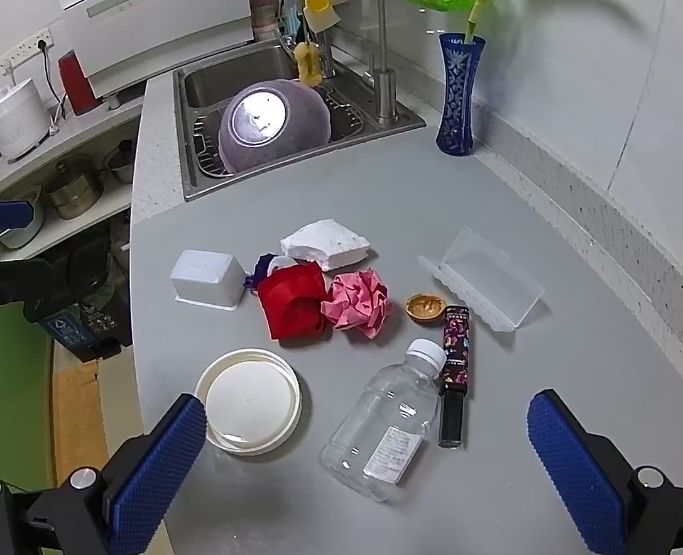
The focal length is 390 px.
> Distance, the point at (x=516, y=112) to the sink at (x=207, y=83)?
0.924 m
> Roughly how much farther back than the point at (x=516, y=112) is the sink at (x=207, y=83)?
0.556 m
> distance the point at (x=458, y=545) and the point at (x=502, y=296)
0.240 m
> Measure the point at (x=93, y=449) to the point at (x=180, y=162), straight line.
1.149 m
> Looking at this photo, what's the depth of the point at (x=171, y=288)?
0.419 m
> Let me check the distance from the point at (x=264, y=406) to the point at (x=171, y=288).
0.194 m
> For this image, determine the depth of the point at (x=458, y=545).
0.227 m
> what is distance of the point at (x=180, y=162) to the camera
0.599 m
